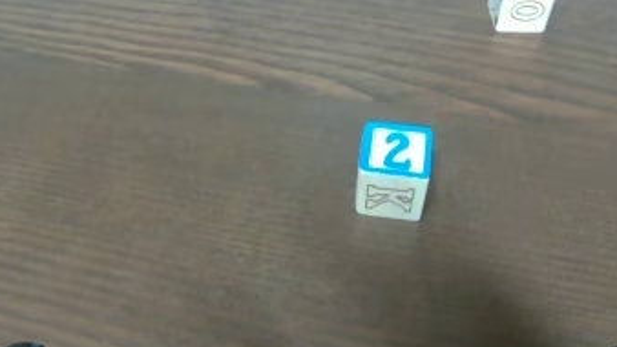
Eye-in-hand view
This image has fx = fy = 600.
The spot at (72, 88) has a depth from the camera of 32.4 centimeters.
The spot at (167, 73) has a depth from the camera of 33.0 centimeters.
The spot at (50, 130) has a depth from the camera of 30.3 centimeters.
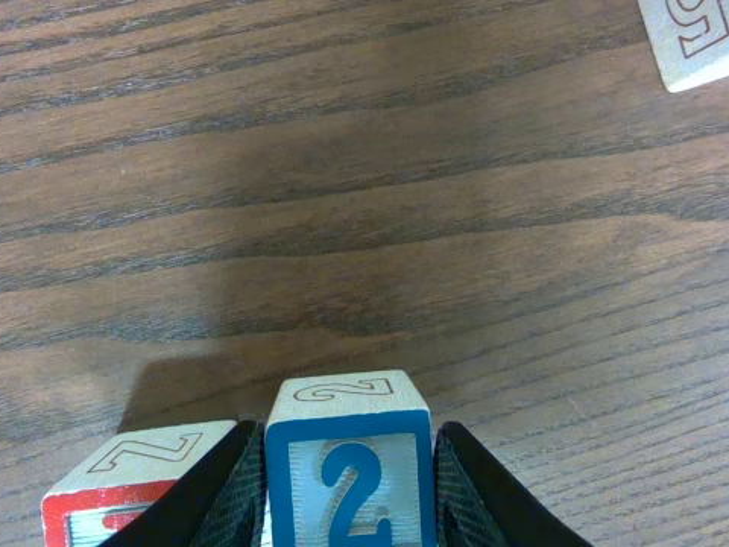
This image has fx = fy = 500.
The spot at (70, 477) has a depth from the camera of 8.9 centimeters.
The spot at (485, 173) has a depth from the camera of 11.7 centimeters.
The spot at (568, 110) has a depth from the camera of 11.8 centimeters.
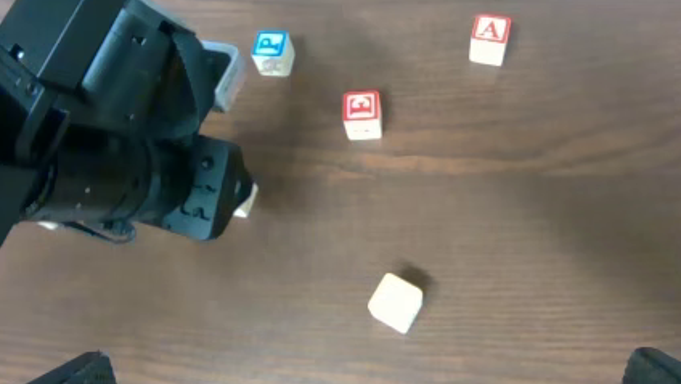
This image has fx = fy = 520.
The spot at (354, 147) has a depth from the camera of 46.5 centimeters.
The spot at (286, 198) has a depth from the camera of 45.5 centimeters.
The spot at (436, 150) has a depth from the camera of 45.0 centimeters.
